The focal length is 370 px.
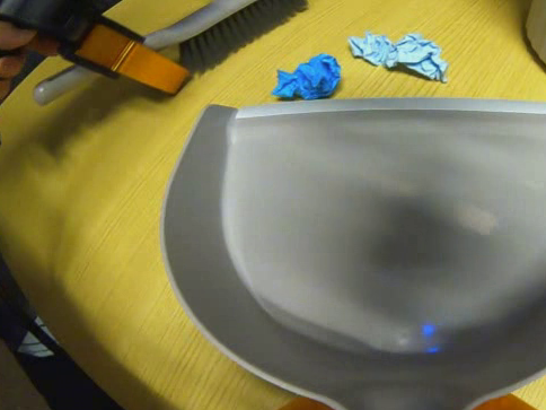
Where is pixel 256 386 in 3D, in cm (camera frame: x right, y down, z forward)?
(-1.7, 11.3, 18.1)

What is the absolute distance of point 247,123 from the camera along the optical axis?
0.208 m

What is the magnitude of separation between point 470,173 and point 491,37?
0.695 feet

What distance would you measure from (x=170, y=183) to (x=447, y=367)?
15.4cm

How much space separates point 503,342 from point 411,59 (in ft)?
0.785

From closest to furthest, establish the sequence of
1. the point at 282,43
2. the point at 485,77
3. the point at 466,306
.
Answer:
the point at 466,306 → the point at 485,77 → the point at 282,43

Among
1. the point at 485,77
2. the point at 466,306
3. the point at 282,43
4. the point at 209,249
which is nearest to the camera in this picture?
the point at 466,306

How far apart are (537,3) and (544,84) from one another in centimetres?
9.1

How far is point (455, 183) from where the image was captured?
0.534 feet

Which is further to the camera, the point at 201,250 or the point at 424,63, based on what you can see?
the point at 424,63

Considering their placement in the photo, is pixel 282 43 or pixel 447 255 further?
pixel 282 43

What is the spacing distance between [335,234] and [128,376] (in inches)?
7.08

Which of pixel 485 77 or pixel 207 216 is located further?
pixel 485 77

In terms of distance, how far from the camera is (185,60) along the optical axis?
315 millimetres

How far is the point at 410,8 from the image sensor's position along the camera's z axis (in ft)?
0.998

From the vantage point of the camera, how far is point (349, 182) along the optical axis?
0.183 m

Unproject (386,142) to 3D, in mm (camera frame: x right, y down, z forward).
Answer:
(58, -38, 181)

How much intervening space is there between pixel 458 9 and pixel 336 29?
0.434ft

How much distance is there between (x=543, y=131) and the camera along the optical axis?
14.7cm

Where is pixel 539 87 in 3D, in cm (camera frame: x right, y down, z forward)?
(20.7, -11.6, 22.1)

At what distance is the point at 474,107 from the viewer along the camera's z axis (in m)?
0.159

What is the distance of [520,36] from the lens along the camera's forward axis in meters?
0.253

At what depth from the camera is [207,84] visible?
31.5 cm
